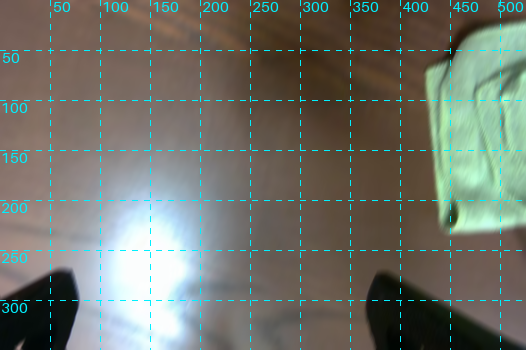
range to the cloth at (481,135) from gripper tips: 10 inches.
